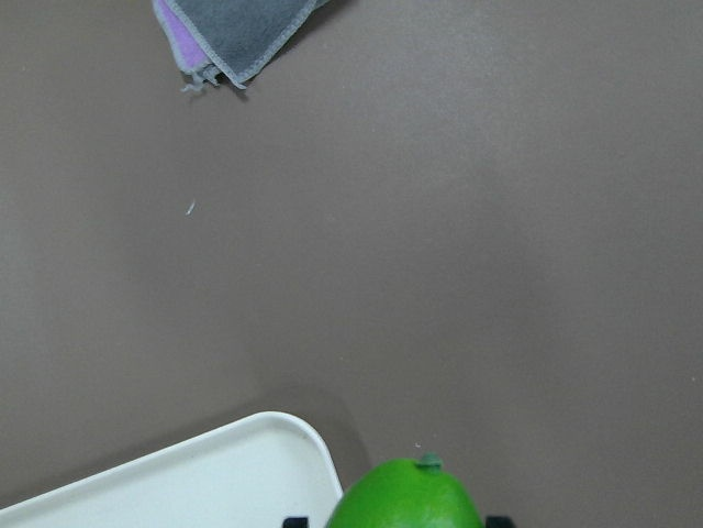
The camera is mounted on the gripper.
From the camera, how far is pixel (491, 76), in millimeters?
291
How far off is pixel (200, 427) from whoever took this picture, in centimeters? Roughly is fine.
30
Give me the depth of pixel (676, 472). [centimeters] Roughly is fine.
24
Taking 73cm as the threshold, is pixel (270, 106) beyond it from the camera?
no
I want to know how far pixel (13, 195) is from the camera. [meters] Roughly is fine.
0.36
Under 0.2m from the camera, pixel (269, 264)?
no
